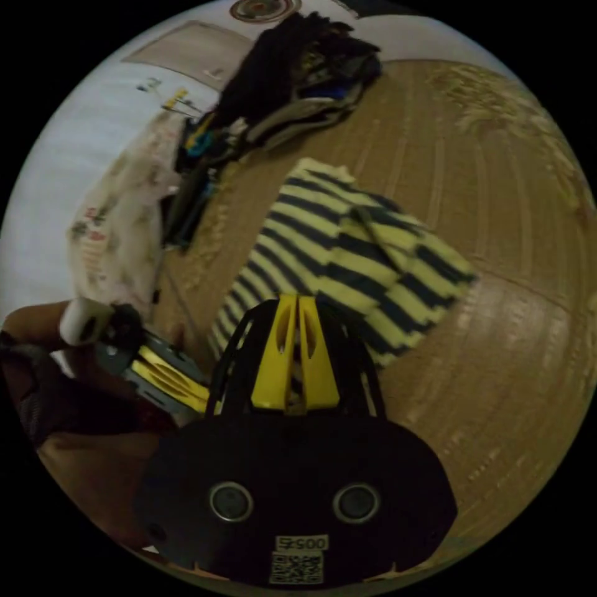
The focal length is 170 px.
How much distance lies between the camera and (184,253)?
932 millimetres

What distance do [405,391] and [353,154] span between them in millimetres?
465

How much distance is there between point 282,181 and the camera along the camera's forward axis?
43.8 centimetres

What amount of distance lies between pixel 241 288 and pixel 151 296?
1633 mm

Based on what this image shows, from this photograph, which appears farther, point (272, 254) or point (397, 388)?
point (272, 254)

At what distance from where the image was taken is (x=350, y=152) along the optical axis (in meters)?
0.30

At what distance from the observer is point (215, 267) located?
59.3cm

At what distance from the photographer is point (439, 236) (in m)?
0.18

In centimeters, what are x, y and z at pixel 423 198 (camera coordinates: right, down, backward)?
(19.7, -16.5, -20.2)

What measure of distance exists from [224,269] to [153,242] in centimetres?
142.8

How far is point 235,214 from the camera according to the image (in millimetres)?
578

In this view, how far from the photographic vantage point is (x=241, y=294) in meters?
0.45

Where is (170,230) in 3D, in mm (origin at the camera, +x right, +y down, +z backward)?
(-703, -403, -767)

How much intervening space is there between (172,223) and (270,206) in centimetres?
72.0

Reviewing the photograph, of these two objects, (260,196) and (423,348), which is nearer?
(423,348)

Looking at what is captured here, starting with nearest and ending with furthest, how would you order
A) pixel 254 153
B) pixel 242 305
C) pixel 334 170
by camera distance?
pixel 334 170 < pixel 242 305 < pixel 254 153

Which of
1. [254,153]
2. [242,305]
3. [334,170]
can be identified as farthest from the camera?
[254,153]

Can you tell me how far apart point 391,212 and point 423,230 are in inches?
2.24

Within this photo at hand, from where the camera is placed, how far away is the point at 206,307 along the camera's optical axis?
1.930 feet

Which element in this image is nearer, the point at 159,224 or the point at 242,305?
the point at 242,305

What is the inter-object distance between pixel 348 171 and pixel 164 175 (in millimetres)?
1795

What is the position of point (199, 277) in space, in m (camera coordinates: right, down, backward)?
(-0.426, -0.115, -0.687)

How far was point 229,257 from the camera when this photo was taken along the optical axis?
21.16 inches
